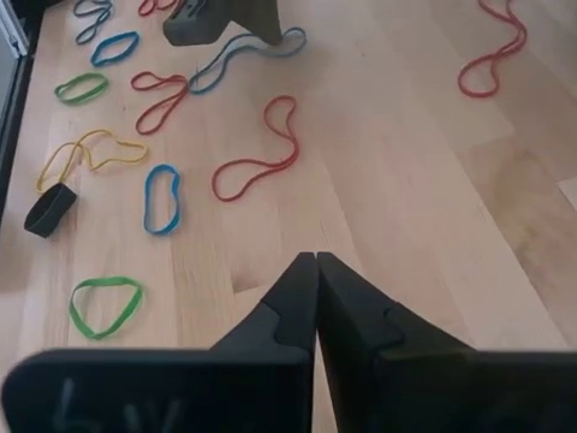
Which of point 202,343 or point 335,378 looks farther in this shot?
point 202,343

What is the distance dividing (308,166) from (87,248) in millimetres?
208

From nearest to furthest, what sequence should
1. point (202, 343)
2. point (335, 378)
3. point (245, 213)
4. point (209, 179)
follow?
1. point (335, 378)
2. point (202, 343)
3. point (245, 213)
4. point (209, 179)

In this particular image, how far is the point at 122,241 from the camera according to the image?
33.4cm

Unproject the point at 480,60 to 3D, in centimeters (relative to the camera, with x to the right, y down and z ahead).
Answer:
(16.2, -13.2, 33.4)

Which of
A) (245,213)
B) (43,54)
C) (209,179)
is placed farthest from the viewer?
(43,54)

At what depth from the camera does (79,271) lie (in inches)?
12.96

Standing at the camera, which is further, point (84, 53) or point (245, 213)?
point (84, 53)

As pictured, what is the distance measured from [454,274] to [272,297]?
0.693 feet

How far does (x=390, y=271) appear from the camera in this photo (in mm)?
267

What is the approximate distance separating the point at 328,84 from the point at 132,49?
26.6 centimetres

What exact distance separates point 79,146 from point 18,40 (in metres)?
0.262

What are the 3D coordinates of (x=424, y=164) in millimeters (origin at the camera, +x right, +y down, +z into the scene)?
(103, -40, 299)

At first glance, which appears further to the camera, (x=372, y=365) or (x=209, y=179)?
(x=209, y=179)

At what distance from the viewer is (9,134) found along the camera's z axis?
44.3 cm

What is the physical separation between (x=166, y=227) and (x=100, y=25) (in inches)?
14.40

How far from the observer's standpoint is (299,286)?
0.270 ft

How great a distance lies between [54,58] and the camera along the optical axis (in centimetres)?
50.9

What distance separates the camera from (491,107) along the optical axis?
0.309 meters

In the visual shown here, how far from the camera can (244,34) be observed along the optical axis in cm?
42.8

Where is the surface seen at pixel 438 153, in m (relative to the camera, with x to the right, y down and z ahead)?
(0.114, -0.048, 0.301)

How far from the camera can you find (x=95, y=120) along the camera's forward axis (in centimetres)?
42.3

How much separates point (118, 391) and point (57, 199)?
382mm
